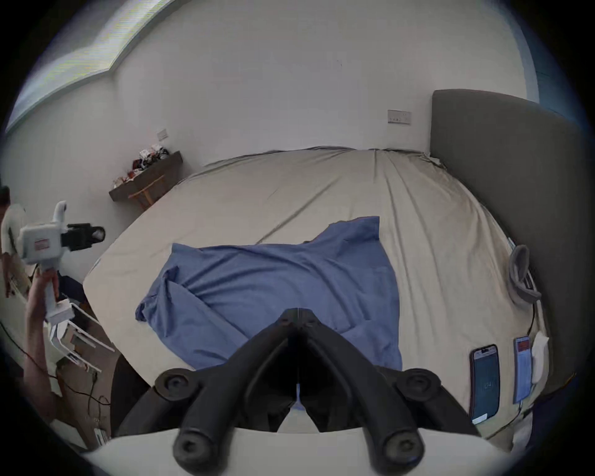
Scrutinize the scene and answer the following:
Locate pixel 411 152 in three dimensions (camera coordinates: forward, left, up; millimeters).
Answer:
(999, -822, 618)

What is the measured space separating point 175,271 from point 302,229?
0.406 meters

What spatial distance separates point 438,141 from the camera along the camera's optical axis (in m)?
0.783

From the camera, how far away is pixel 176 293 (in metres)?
0.375

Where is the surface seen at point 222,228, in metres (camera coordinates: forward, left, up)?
(0.586, 0.264, 0.036)

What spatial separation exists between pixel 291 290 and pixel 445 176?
3.172 feet

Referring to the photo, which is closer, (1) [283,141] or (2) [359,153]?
(2) [359,153]

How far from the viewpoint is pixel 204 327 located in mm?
312

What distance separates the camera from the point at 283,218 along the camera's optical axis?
57.0 centimetres

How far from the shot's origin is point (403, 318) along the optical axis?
0.276 meters

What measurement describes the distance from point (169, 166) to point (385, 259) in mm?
1911

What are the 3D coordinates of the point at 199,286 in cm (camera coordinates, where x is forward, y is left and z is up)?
(39.5, 25.0, -12.2)

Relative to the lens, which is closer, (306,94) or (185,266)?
(185,266)

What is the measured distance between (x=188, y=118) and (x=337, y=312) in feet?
6.114

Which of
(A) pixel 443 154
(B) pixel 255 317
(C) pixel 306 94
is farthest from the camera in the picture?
(C) pixel 306 94

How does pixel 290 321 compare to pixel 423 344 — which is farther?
pixel 423 344

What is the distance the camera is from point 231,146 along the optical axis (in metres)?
1.339

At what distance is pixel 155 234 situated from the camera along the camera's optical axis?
66.1cm

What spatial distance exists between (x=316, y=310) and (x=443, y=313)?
26.8cm

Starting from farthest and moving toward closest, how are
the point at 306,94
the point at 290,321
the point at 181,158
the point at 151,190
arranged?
the point at 181,158, the point at 151,190, the point at 306,94, the point at 290,321

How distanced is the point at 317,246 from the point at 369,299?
0.190 m

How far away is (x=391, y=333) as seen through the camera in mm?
257

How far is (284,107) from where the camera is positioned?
1049 millimetres
